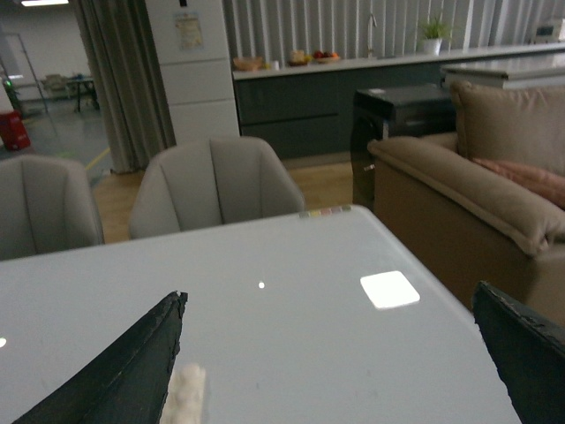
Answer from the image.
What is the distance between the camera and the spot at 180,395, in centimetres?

45.6 centimetres

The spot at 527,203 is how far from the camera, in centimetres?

100.9 centimetres

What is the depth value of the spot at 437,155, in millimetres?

1408 millimetres

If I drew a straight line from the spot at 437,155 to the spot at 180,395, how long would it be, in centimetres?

130.4 centimetres

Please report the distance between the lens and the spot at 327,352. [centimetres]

50.9 centimetres

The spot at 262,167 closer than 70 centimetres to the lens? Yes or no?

No

